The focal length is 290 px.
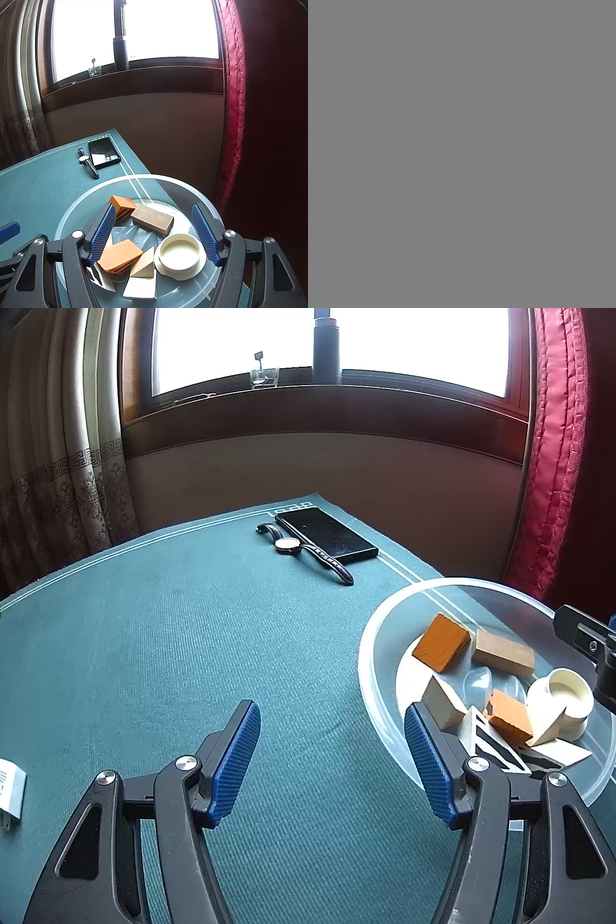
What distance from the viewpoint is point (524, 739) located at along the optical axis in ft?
0.392

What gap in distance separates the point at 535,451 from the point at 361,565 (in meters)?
0.448

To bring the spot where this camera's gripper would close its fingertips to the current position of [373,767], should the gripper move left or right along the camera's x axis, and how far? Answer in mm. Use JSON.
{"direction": "right", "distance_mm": 29}

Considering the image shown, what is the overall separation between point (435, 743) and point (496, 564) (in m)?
0.737

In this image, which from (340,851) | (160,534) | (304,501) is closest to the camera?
(340,851)

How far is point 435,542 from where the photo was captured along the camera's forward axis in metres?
0.651

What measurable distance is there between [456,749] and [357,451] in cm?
63.4

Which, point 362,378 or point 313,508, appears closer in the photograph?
point 313,508

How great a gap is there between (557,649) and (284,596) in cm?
27.7

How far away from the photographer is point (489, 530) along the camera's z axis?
59.3 cm

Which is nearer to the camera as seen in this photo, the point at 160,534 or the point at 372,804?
the point at 372,804

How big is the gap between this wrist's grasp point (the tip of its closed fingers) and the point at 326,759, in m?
0.056

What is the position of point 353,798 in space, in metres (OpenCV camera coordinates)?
(0.024, 0.104, 0.141)

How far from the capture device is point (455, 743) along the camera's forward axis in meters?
0.079

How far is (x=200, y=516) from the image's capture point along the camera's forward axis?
72.3 centimetres

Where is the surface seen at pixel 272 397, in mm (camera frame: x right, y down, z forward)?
(-89, -483, 508)

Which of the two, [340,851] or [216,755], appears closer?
[216,755]

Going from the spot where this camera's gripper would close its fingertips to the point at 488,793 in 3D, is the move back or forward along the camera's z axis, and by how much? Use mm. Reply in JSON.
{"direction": "back", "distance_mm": 74}

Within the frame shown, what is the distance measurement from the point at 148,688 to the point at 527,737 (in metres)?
0.261

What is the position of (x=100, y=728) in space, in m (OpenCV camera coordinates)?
(-0.160, 0.082, 0.169)

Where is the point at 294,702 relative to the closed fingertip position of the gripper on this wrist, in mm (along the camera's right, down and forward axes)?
(-19, 19, 65)

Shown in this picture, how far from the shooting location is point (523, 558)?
460mm

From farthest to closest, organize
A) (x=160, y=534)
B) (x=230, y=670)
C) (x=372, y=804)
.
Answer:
(x=160, y=534)
(x=230, y=670)
(x=372, y=804)

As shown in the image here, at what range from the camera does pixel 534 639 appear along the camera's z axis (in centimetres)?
22.3

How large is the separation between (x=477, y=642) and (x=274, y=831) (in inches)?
8.11

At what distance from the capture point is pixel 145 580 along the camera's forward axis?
1.037ft

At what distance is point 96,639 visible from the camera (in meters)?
0.240
